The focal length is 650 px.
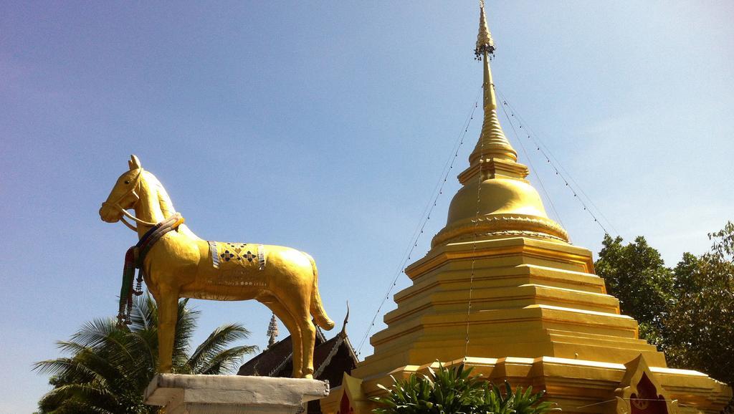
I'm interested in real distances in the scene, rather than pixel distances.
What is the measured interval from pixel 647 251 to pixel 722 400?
12.8m

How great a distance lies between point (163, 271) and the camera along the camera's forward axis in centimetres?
608

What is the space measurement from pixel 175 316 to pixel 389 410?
2.65 metres

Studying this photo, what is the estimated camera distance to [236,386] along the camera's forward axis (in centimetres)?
561

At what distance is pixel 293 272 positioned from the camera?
21.2ft

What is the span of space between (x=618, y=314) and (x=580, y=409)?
319 centimetres

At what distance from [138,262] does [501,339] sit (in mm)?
6960

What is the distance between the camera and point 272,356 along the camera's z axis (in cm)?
1942

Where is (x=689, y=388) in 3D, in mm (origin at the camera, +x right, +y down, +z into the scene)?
(5239, 2955, 10523)

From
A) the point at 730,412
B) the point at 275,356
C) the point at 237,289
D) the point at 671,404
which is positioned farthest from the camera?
the point at 275,356

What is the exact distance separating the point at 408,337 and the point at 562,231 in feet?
15.4

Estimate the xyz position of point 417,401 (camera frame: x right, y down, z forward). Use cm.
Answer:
(55, 213, 710)

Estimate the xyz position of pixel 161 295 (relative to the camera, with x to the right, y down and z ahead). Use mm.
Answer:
(-1942, 837, 6121)

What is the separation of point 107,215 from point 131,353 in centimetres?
778

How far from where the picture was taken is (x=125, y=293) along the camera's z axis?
20.3 feet

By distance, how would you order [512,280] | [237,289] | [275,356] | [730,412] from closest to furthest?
[237,289] → [512,280] → [730,412] → [275,356]

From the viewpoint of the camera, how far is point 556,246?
530 inches

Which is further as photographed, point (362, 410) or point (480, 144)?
point (480, 144)

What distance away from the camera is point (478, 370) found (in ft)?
33.3

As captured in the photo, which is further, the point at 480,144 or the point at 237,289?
the point at 480,144

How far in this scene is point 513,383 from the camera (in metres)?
10.1

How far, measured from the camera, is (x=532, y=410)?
287 inches

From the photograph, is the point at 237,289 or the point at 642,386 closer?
the point at 237,289
